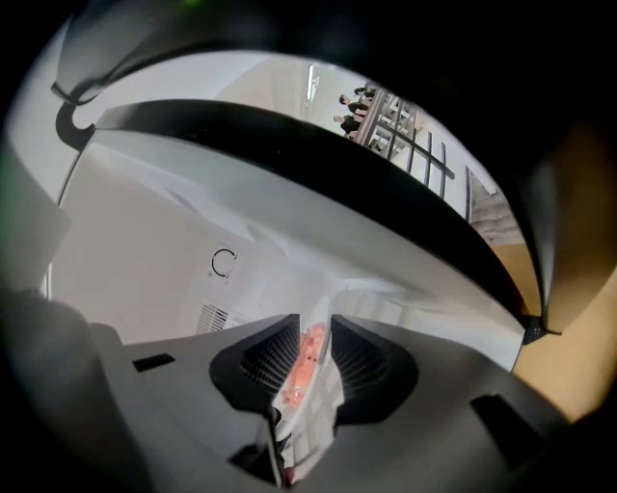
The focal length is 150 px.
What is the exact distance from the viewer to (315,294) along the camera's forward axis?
22.7cm

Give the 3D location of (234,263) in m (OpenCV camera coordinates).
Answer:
(-0.124, 0.030, 0.217)

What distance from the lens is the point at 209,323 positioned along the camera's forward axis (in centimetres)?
20.1

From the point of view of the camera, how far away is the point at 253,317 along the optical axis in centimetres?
21.1

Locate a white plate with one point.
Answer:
(290, 402)

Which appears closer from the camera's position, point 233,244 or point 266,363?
point 266,363

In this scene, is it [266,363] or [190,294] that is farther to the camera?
[190,294]

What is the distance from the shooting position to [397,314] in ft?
0.753

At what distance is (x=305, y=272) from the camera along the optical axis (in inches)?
8.88

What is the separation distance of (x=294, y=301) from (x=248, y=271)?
0.289ft

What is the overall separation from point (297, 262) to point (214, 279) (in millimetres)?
141

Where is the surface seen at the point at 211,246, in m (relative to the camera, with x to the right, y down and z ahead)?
(-0.166, 0.004, 0.214)

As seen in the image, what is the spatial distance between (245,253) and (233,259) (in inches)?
0.86

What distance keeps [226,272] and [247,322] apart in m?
0.088

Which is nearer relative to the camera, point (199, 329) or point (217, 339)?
point (217, 339)

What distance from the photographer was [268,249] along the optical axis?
0.222 m

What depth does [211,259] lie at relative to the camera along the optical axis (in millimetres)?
212

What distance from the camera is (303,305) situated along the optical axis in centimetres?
22.3
